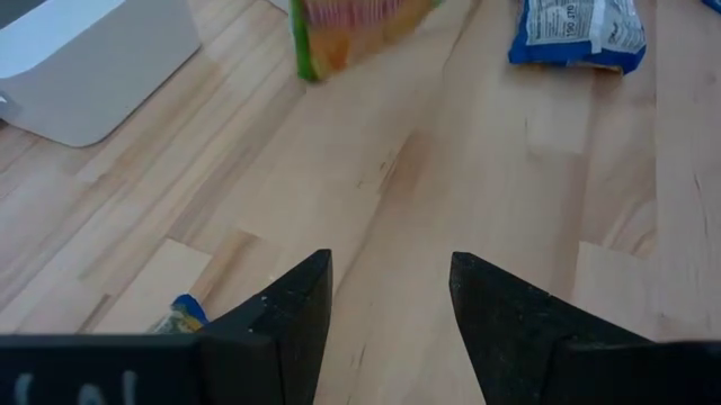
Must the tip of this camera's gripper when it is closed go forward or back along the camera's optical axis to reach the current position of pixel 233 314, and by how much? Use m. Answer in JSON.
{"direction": "back", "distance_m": 0.043}

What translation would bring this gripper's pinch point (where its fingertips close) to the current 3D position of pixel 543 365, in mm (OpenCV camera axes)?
(21, 8, -48)

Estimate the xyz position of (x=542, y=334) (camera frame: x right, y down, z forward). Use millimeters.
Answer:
(31, 22, 62)

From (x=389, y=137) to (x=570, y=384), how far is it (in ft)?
0.881

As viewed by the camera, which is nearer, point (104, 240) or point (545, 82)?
point (104, 240)

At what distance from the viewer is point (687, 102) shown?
311 millimetres

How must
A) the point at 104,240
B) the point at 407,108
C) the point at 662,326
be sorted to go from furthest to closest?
the point at 407,108, the point at 104,240, the point at 662,326

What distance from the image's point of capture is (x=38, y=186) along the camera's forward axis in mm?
305

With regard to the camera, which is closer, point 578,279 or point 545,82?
point 578,279

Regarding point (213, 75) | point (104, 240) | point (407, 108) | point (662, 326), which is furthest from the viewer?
point (213, 75)

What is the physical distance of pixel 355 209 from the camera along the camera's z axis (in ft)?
0.895

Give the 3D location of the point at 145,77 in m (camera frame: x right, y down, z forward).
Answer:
(-0.209, -0.124, 0.347)

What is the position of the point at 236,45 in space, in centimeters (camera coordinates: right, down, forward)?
(-14.0, -17.6, 39.7)

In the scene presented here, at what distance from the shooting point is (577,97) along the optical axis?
0.322 m

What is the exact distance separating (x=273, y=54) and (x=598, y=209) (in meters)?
0.335

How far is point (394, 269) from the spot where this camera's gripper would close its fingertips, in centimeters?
13.8

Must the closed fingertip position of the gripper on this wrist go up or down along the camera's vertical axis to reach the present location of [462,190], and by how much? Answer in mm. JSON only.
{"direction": "up", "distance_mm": 31}

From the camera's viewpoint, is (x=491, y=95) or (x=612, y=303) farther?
(x=491, y=95)

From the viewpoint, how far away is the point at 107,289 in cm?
24.9

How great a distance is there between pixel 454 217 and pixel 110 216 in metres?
0.264

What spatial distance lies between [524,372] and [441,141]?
0.253 metres

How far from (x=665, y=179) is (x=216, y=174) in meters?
0.348

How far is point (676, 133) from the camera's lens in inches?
11.57

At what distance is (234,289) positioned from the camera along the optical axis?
0.244m

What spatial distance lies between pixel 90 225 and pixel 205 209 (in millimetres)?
90

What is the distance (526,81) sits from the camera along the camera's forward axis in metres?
0.337

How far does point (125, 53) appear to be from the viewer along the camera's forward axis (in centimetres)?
31.9
